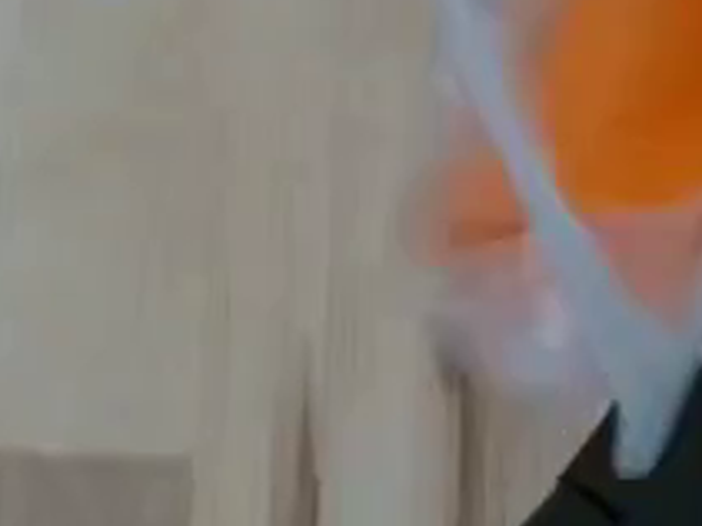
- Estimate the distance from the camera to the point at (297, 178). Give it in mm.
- 241 millimeters
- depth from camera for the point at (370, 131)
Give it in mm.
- 241 millimeters
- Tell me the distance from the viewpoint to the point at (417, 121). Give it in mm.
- 240 millimeters
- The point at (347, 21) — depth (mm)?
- 244 millimeters
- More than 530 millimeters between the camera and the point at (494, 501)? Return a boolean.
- false
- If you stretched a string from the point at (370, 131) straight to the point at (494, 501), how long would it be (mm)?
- 83 millimeters
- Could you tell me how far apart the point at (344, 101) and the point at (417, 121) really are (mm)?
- 16 millimeters
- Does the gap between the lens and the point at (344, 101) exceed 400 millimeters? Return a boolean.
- false
